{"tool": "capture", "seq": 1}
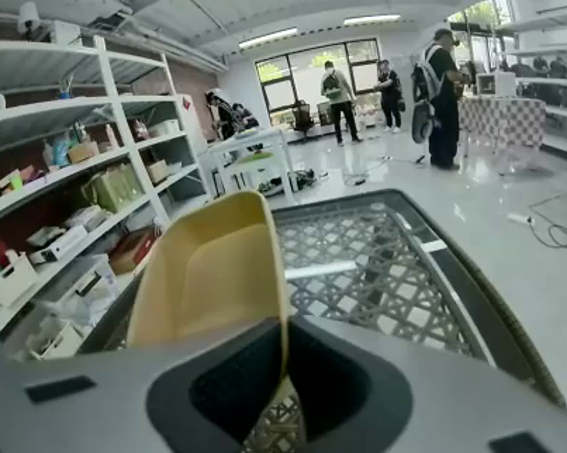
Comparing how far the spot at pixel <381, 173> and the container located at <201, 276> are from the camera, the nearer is the container located at <201, 276>.
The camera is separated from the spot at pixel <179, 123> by 216.4 centimetres.
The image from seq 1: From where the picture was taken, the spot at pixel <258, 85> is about 482.3 centimetres away.
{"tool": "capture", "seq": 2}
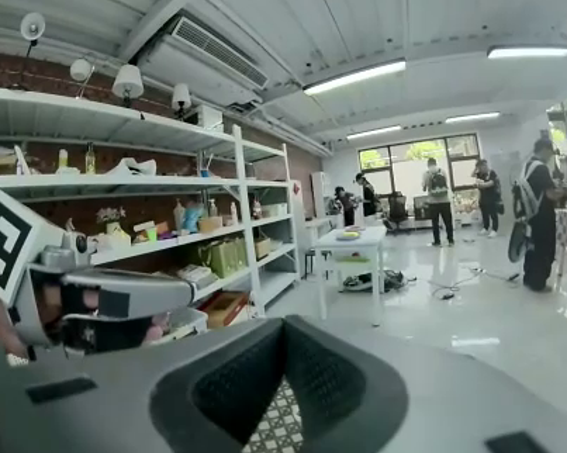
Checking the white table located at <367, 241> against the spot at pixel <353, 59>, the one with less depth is the white table located at <367, 241>.
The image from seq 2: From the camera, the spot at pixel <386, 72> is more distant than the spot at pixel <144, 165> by 60.7 centimetres.
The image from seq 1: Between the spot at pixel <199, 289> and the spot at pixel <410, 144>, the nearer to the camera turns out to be the spot at pixel <199, 289>.
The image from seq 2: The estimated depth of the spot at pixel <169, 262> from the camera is 188.2 centimetres.
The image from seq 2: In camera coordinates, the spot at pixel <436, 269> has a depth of 261.3 centimetres.
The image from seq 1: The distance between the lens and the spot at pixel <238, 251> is 17.4 centimetres.
